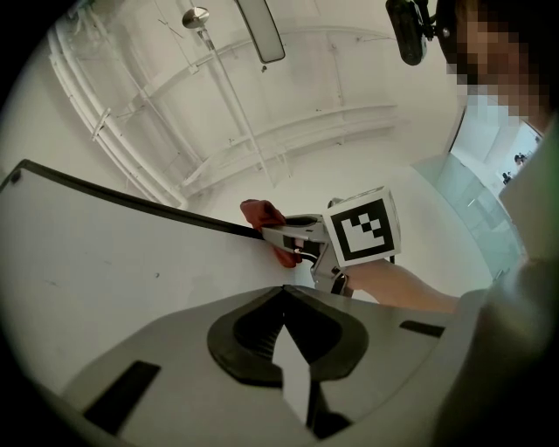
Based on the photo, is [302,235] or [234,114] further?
[234,114]

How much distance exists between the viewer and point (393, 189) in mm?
1113

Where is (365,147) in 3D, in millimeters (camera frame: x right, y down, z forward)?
(1278, -1097, 1591)

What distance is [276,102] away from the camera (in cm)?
135.5

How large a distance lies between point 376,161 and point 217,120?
213.6 centimetres

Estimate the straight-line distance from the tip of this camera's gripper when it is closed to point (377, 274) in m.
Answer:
0.12

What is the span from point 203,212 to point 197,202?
1.214 ft

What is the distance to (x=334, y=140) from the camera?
69.71 inches

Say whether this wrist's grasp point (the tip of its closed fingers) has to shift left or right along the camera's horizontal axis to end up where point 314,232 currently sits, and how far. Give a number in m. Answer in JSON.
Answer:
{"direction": "right", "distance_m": 0.037}

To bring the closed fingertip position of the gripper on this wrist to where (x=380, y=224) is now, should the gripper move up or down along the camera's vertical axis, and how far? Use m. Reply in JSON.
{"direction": "up", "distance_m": 0.051}

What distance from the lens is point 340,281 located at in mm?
160

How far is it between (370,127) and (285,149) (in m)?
1.47

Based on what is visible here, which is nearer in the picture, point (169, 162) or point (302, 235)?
point (302, 235)

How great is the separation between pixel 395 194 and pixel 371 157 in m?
0.69

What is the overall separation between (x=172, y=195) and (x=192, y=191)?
51.0 centimetres

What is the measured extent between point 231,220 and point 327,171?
133.3 centimetres

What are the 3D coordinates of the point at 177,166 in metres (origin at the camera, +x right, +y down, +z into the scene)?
(-1.534, -0.857, 1.644)

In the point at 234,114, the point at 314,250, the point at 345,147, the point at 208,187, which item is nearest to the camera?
the point at 314,250

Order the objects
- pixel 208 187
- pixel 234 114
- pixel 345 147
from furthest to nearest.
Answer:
pixel 208 187 > pixel 345 147 > pixel 234 114

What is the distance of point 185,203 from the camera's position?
1.39 metres

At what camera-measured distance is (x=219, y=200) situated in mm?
1862

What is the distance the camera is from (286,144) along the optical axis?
64.97 inches

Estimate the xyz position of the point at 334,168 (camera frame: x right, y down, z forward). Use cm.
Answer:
(69.3, -67.0, 151.8)

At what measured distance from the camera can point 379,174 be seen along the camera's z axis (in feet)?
4.16

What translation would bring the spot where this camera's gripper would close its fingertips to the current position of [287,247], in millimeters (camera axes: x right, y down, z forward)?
(5, -18, 76)

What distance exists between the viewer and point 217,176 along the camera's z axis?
1792 millimetres
